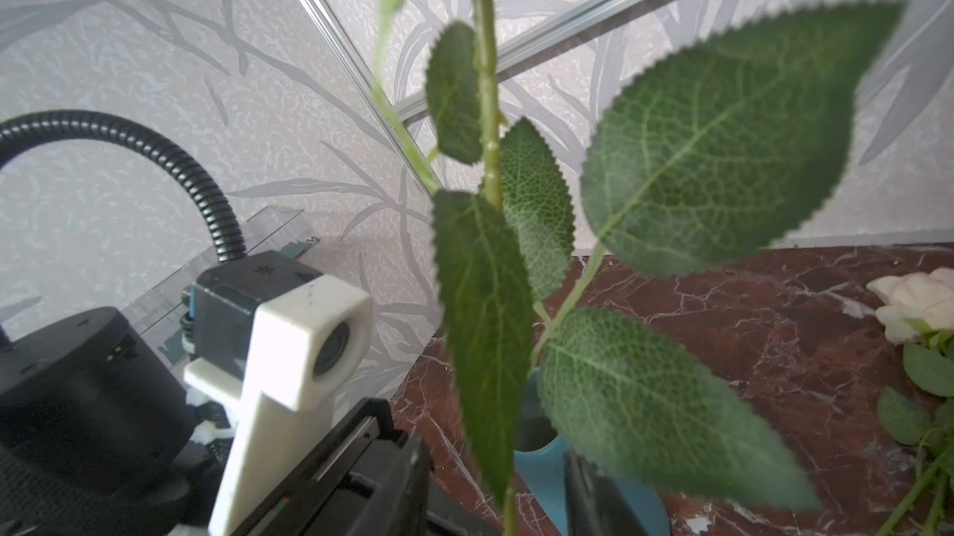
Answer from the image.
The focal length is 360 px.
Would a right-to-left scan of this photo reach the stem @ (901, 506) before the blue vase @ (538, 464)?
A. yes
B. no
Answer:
A.
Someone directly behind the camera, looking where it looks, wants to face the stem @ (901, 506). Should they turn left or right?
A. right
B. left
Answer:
A.
